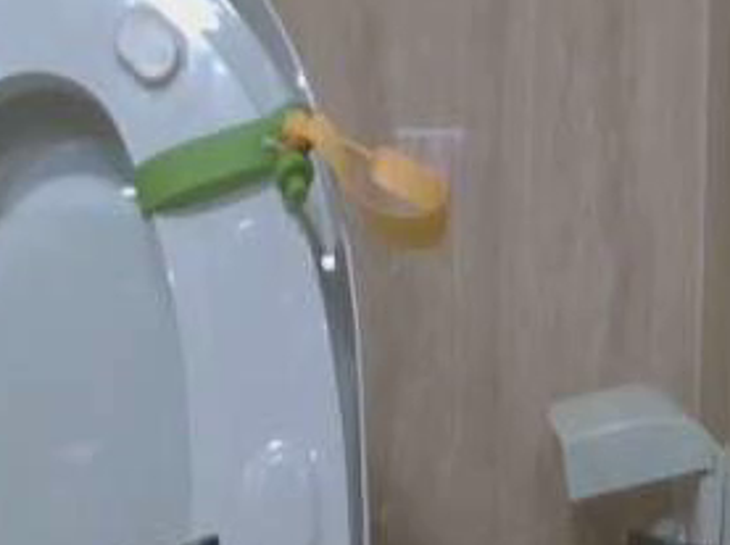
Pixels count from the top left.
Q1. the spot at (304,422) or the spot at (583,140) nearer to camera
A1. spot at (304,422)

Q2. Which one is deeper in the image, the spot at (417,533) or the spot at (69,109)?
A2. spot at (417,533)

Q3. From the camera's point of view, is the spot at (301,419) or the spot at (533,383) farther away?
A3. spot at (533,383)

